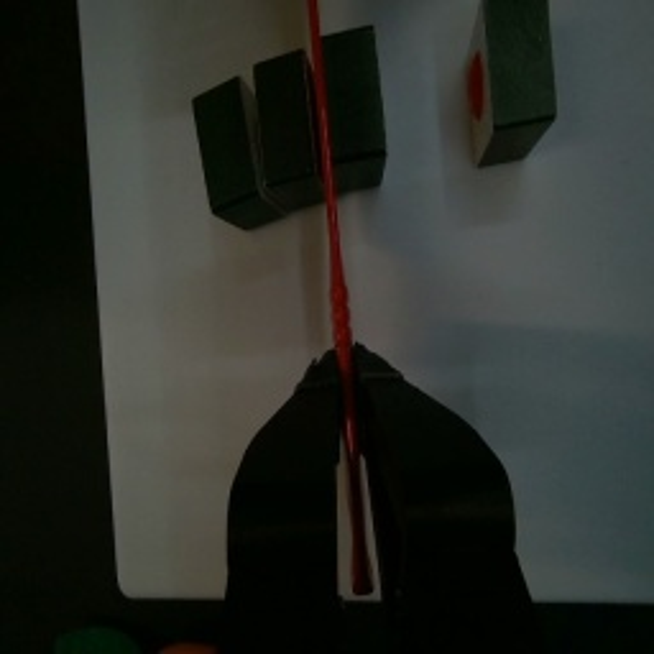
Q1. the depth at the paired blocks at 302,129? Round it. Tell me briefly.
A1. It's roughly 15 centimeters from the lens.

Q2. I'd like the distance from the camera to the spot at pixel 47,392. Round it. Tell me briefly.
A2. I'd estimate 21 centimeters.

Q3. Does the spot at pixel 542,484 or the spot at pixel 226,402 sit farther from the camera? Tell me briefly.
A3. The spot at pixel 226,402, I'd say.

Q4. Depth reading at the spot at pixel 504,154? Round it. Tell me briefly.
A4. I'd say 16 centimeters.

